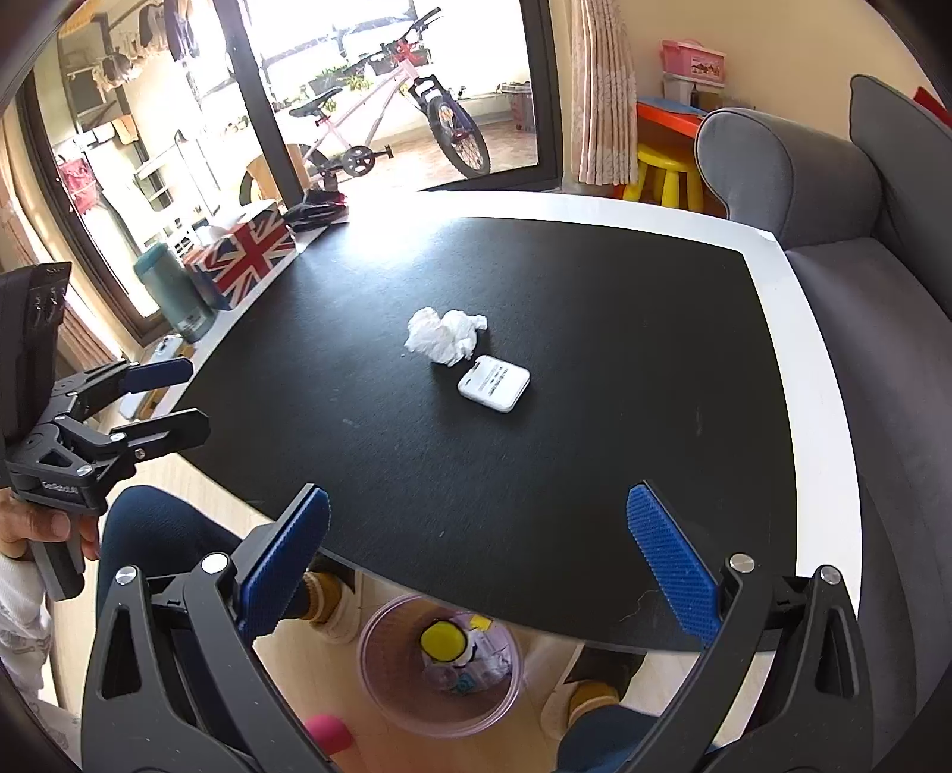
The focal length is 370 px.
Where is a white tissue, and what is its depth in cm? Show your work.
Position in the image: (447, 339)
Edges: (408, 328), (475, 343)
Size in pixels = √((475 − 408)² + (343 − 328)²) = 69 px
Actual size ≈ 5.7 cm
Depth = focal length × actual size / size in pixels = 370 × 5.7 / 69 = 30.6 cm
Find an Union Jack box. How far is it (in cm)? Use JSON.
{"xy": [226, 269], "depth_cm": 42.2}
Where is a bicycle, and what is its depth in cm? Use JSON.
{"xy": [457, 135], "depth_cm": 143.1}
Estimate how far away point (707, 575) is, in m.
0.063
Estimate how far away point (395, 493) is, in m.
0.247
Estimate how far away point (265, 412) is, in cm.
31.5
